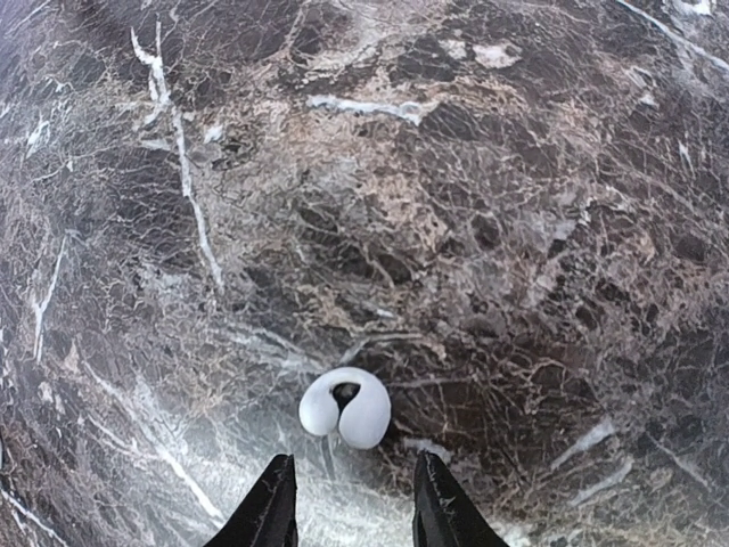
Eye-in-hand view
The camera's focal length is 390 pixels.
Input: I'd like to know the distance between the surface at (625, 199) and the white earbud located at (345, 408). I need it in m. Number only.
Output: 0.106
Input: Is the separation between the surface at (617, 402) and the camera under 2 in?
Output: No
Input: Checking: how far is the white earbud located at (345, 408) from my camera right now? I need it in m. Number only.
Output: 0.107
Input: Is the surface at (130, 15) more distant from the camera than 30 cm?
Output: No
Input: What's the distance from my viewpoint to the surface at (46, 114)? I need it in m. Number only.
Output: 0.183
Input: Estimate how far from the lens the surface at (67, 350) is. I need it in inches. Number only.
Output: 6.0
